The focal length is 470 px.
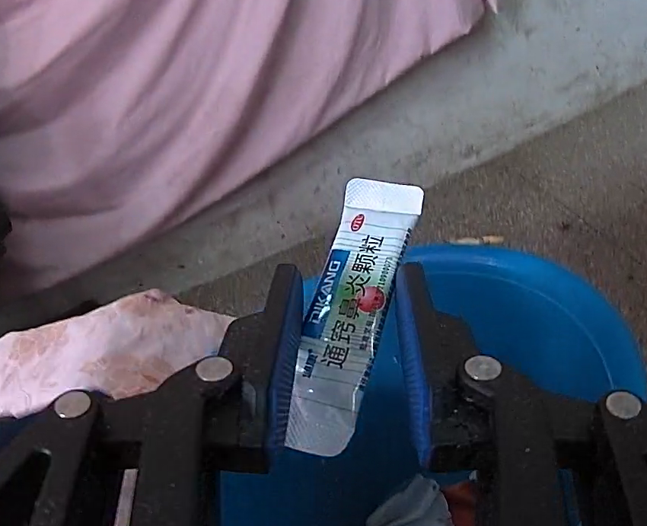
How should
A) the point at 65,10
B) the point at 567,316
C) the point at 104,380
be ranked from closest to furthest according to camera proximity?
the point at 567,316, the point at 104,380, the point at 65,10

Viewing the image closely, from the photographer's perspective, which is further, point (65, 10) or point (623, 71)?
point (623, 71)

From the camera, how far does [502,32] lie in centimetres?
104.1

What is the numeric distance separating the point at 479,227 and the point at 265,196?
0.535 metres

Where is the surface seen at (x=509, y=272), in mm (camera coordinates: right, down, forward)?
(119, 9, 286)

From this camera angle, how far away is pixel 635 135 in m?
1.038

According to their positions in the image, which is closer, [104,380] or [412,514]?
[104,380]

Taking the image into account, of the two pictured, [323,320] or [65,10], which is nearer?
[323,320]

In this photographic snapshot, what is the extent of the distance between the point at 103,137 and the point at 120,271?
41.4 centimetres

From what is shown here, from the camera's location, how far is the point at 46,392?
29.4 cm

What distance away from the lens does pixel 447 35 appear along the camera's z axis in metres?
0.950

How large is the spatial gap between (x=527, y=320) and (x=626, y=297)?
1.984 ft

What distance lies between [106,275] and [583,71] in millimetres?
1503

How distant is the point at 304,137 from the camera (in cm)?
103.6

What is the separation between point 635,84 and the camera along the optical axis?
119.4cm

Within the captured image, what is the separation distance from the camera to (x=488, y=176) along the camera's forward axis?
1178 mm

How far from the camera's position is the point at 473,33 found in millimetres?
1033

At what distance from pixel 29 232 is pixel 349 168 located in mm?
860

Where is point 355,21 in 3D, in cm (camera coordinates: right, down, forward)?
(6.8, -51.2, 90.3)

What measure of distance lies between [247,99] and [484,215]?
0.613 metres

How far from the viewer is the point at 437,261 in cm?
32.3

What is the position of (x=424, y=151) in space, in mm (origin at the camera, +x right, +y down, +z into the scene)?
(266, -291, 1188)

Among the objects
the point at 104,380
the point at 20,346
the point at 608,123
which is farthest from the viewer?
the point at 608,123
